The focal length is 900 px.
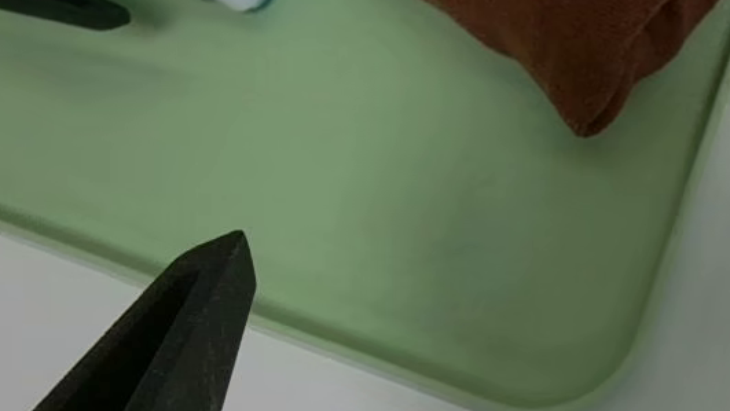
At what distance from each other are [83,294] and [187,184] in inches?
2.19

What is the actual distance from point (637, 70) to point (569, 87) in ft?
0.07

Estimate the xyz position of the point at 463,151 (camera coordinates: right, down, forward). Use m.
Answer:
(0.032, -0.017, 0.288)

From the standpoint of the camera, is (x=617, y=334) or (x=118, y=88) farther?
(x=118, y=88)

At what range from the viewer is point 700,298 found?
248 millimetres

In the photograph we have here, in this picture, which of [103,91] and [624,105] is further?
[103,91]

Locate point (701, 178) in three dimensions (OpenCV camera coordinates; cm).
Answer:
(10.0, -0.9, 25.6)

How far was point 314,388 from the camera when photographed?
0.29 metres

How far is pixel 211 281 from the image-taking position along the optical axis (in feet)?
0.37

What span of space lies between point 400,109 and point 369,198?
31 millimetres

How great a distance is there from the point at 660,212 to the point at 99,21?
0.20m

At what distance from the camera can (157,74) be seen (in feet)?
1.13

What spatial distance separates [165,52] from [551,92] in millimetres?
158

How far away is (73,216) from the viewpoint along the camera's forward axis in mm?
344

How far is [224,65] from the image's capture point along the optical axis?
33.4 centimetres

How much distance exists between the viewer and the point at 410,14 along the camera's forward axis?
309 millimetres

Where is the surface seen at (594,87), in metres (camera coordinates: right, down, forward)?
(0.061, -0.032, 0.236)

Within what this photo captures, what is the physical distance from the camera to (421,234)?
0.29 meters

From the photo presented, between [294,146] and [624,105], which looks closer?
[624,105]

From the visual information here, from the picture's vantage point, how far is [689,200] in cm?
25.5

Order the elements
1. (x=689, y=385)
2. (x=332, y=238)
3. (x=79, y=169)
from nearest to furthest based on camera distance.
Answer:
(x=689, y=385) → (x=332, y=238) → (x=79, y=169)

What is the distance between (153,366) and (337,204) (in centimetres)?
20.7

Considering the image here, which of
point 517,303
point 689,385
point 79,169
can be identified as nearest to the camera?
point 689,385
